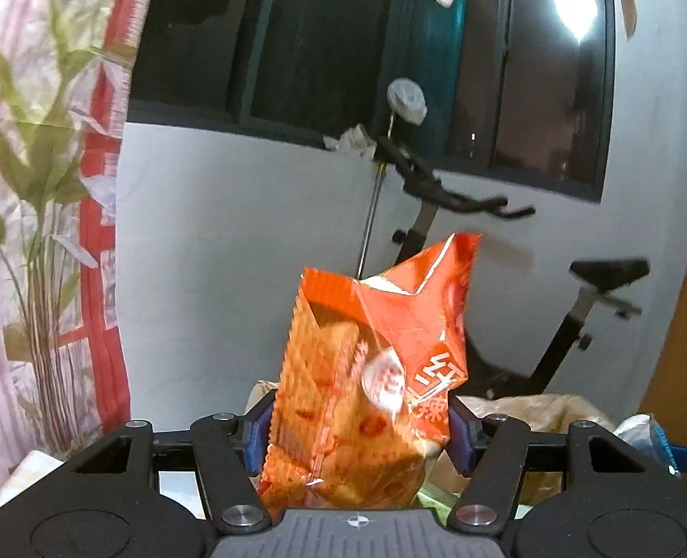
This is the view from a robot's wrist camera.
- Along the viewing direction, how far away is point [263, 77] (cm)?
- Roughly 127.6 centimeters
- How far does the camera sit from the crinkled orange foil snack bag located at [379, 380] (cm)?
- Roughly 11.5 centimeters
- Can you tell me whether point [631, 110] or point [106, 392] is closer to the camera?
- Point [106, 392]
- How much farther from the viewer is point [371, 136] than point [624, 455] (cm)?
- Roughly 157.5 centimeters
- I want to know how far point [371, 136] is from point [106, 392]. Give it in cm.
- Roughly 142.4 centimeters
- Work out how far point [325, 295] is from the camera's viewpoint. Give it in cm.
- Roughly 12.2 centimeters
- So how far away from us is point [398, 212] in this picture (cm)?
- Roughly 167.5 centimeters
- Please give distance of point [624, 455] from the crinkled orange foil snack bag located at [379, 380]. Give it in cm.
- Roughly 7.2 centimeters
